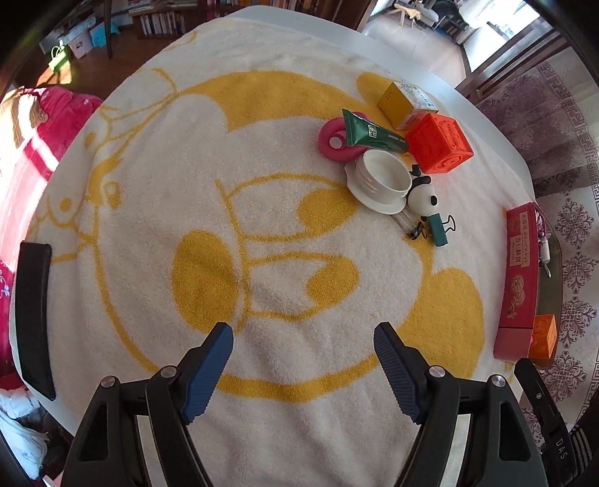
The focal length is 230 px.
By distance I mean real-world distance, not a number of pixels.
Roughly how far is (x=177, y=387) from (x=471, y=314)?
28.1 cm

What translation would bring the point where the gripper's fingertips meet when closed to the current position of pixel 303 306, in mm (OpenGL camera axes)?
(0, 2, -40)

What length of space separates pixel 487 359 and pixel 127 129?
50.5 centimetres

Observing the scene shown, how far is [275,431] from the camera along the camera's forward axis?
148 mm

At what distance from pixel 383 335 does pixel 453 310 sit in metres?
0.160

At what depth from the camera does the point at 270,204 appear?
0.178 m

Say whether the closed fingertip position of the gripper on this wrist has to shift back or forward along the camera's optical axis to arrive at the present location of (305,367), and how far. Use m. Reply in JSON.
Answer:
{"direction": "forward", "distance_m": 0.033}

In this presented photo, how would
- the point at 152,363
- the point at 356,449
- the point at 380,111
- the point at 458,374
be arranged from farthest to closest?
the point at 380,111
the point at 458,374
the point at 356,449
the point at 152,363

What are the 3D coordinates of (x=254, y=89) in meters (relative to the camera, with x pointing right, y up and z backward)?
(-0.054, 0.188, -0.193)

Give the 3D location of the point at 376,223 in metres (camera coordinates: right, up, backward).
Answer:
(0.065, 0.035, -0.197)

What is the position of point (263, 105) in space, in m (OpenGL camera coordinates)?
(-0.041, 0.161, -0.192)

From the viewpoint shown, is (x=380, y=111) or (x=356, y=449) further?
(x=380, y=111)

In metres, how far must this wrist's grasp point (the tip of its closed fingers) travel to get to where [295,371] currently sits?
0.056

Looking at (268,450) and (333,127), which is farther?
(333,127)

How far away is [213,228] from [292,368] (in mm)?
123

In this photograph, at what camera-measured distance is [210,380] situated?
82 mm

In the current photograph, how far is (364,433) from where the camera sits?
163 millimetres

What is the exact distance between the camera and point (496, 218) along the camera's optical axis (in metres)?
0.249

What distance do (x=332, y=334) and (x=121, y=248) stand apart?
0.186 metres

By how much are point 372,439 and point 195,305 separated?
0.198 m

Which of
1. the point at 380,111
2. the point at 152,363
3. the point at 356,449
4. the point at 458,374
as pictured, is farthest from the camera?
the point at 380,111

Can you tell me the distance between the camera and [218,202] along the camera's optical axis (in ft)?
0.556

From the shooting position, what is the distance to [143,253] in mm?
150

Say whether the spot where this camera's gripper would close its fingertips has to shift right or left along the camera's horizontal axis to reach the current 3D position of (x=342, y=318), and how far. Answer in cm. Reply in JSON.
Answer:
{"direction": "right", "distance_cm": 3.1}

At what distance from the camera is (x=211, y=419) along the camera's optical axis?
13.9 cm

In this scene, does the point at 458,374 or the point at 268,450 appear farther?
the point at 458,374

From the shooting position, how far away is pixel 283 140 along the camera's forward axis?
191 millimetres
